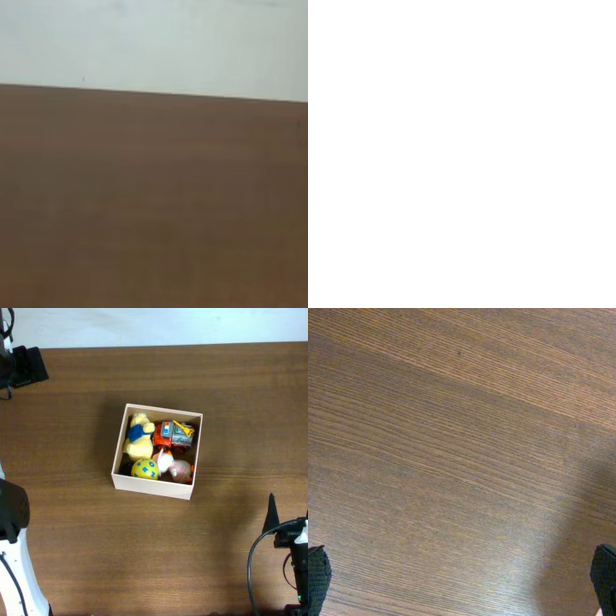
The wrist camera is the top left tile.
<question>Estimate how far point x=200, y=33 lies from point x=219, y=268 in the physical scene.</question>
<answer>31.0 cm.</answer>
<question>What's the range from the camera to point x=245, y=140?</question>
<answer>53.1 cm.</answer>
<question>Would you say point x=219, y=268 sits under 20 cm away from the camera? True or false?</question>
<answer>False.</answer>
